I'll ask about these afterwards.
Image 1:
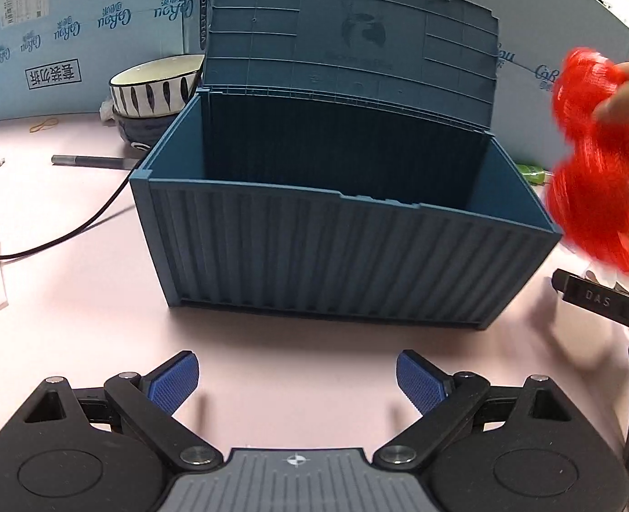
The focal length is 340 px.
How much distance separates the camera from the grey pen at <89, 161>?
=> Approx. 0.280 metres
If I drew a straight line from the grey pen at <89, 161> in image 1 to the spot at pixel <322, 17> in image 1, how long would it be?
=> Approx. 0.257 metres
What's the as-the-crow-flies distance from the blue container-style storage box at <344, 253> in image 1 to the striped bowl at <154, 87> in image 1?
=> Approx. 0.217 metres
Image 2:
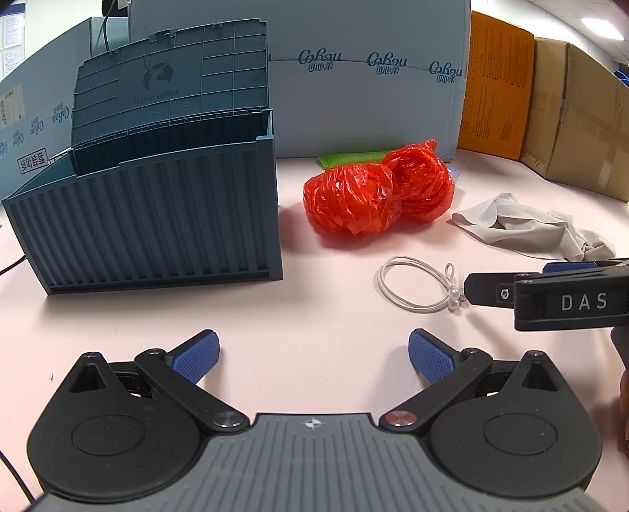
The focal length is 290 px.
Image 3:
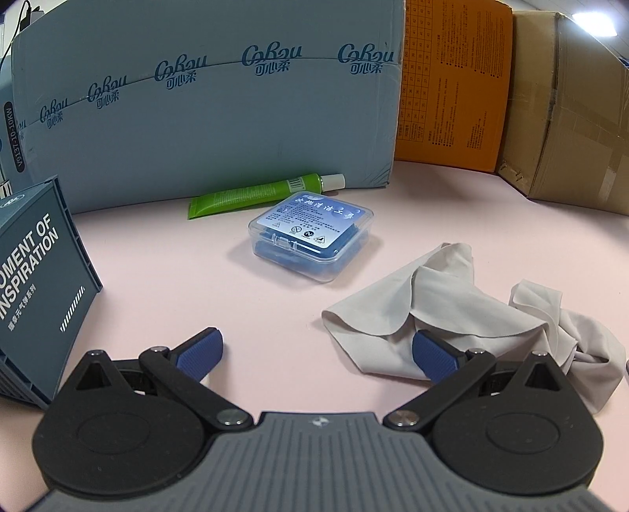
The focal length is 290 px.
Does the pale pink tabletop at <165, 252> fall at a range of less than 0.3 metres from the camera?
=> Yep
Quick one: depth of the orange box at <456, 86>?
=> Approx. 0.324 metres
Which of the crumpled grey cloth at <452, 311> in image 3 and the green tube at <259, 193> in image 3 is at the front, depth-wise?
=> The crumpled grey cloth
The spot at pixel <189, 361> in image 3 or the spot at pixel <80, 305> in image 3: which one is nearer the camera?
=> The spot at pixel <189, 361> in image 3
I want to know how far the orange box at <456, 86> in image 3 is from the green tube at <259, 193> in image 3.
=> Approx. 0.313 metres
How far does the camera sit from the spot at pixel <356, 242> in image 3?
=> Approx. 0.209 metres
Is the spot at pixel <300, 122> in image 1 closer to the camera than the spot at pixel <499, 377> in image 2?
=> Nope
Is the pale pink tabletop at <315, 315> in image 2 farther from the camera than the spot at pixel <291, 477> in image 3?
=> Yep
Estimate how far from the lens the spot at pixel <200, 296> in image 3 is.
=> Approx. 0.178 metres
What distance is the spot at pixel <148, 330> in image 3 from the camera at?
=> Approx. 0.153 metres
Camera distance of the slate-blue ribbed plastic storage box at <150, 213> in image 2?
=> Approx. 0.153 metres
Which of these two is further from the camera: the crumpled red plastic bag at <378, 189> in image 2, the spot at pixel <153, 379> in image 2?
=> The crumpled red plastic bag at <378, 189> in image 2
